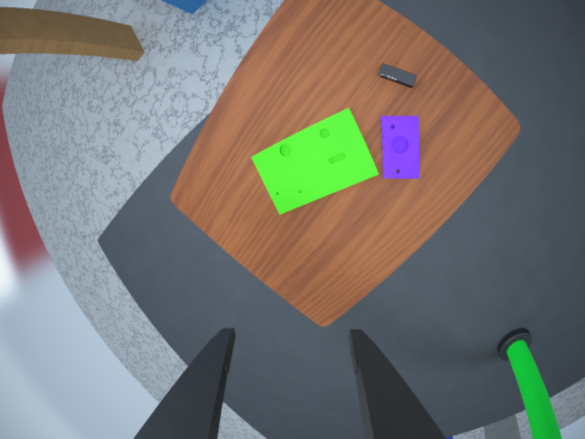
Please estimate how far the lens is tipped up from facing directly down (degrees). 26
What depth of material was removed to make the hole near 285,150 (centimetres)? 0.7
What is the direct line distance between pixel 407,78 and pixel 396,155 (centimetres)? 12.0
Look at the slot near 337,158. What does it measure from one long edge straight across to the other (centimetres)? 1.1
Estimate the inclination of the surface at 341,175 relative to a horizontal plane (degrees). 0
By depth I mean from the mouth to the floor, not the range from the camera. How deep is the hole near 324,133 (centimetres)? 0.6
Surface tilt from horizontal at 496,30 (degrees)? 0
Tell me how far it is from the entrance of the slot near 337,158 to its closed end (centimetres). 0.6
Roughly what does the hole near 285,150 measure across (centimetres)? 2.1
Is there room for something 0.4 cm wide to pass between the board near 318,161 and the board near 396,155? yes
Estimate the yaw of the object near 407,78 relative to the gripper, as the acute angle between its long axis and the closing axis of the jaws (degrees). 16
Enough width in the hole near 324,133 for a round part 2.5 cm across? no
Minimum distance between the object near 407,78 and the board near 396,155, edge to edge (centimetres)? 4.4
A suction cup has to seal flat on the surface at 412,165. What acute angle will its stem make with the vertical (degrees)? 0
